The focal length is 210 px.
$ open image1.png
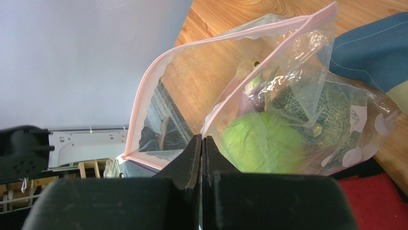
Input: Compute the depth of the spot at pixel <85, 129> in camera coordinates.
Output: 33.1 inches
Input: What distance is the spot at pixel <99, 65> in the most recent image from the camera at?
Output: 27.0 inches
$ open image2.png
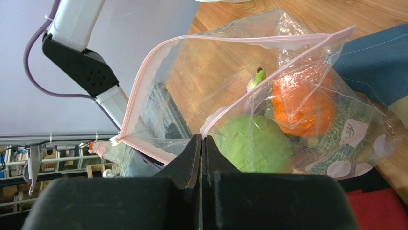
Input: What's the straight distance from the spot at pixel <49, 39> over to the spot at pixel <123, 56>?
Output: 14.5 inches
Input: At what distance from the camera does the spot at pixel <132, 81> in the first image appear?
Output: 31.0 inches
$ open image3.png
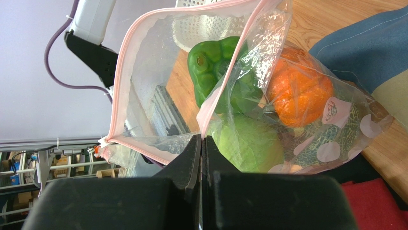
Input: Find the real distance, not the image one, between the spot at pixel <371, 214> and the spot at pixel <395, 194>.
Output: 1.6 inches
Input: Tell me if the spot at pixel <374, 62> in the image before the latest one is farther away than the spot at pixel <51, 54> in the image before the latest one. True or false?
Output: False
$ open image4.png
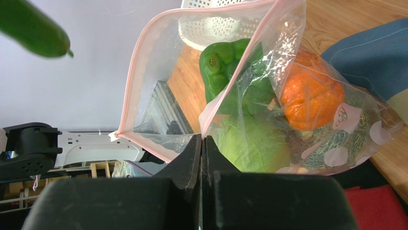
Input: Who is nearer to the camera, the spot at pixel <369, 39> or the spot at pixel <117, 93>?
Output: The spot at pixel <369, 39>
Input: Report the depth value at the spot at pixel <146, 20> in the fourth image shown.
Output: 25.3 inches
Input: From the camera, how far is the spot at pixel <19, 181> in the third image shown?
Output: 137.1 inches
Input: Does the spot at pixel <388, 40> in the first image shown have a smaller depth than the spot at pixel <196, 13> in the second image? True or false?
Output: True
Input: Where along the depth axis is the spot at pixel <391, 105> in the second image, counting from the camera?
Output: 8.3 inches
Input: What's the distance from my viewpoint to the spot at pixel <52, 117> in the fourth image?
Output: 29.4 inches
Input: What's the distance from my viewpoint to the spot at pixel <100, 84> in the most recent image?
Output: 29.0 inches
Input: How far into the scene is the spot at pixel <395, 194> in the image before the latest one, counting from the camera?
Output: 9.8 inches
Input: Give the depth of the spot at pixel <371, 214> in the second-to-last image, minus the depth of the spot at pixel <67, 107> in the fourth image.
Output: -19.6 inches
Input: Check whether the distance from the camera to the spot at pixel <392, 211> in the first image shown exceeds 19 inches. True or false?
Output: False
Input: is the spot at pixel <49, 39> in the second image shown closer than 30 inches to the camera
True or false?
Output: True
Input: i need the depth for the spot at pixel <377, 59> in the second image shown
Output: 8.1 inches
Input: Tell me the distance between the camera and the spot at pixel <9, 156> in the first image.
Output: 14.7 inches
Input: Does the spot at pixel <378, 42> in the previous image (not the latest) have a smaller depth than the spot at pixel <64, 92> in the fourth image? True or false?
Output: True
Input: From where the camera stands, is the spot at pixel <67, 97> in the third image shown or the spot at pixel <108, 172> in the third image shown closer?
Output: The spot at pixel <67, 97> in the third image shown
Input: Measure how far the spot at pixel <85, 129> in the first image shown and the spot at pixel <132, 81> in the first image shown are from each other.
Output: 11.3 inches
